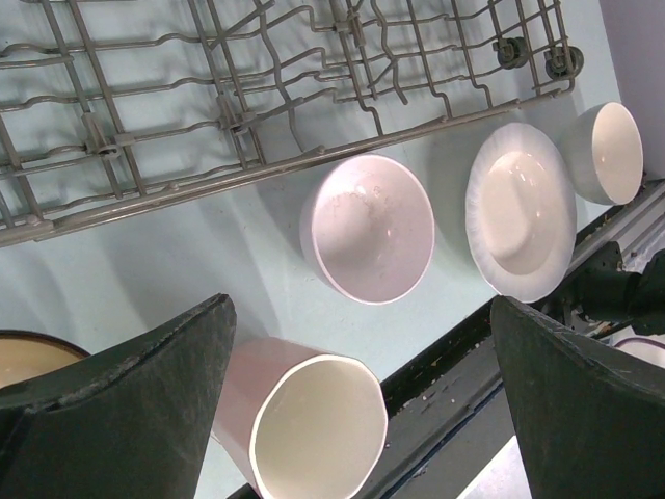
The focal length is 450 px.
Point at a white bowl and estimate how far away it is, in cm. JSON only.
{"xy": [369, 229], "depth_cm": 37.8}
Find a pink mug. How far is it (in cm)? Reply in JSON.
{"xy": [308, 422], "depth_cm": 28.7}
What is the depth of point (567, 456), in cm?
9.3
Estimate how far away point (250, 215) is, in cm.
32.8
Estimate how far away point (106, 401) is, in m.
0.076
